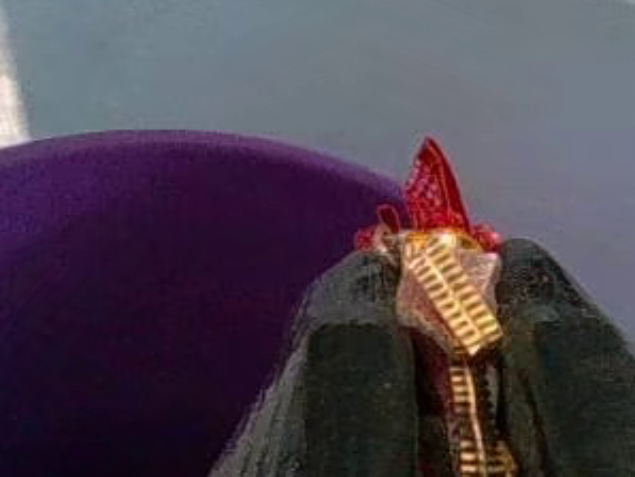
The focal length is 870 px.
| further back: pixel <105, 1> or pixel <420, 399> | pixel <105, 1> |
| Euclidean pixel <105, 1>–pixel <469, 446> (centimeters) | 35 |
| greater camera distance (pixel <469, 446>, pixel <446, 52>) | pixel <446, 52> |
| range to pixel <435, 463> (centimeters) | 7 |
| pixel <446, 52> ↔ pixel <420, 399> distance (centimeters) | 28 |
| depth reading for pixel <491, 435> (centimeters) | 7 |
